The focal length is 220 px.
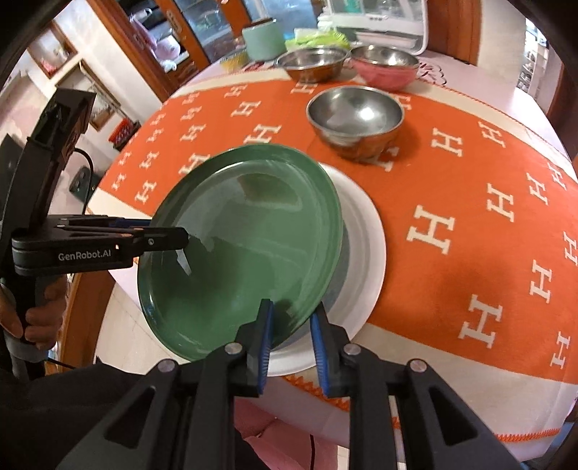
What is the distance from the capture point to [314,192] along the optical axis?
13.9cm

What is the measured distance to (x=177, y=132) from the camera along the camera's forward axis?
0.39 metres

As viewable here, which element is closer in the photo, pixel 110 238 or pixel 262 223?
pixel 110 238

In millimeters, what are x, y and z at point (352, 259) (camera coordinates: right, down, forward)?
(53, 9, 184)

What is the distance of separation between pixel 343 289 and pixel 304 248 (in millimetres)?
68

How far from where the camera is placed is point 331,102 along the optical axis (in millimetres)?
230

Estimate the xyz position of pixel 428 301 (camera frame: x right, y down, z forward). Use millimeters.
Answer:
(122, 47, 164)

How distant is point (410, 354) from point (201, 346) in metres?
0.16

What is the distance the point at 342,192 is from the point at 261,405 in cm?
21.7

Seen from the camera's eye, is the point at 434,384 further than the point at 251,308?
No

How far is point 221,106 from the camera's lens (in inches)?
14.96

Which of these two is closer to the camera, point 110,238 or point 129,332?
point 110,238

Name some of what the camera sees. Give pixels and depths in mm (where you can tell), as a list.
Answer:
- wide steel bowl (312, 63)
- dark green plate (245, 246): 150 mm
- green canister (261, 39)
- pink bowl (384, 68)
- white plate (365, 253): 180 mm

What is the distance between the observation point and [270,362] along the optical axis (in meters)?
0.17

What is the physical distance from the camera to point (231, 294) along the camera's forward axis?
0.14 m

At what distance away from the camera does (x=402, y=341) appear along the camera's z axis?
0.16 metres

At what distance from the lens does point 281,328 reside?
0.360ft

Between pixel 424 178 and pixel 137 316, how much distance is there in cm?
149.2
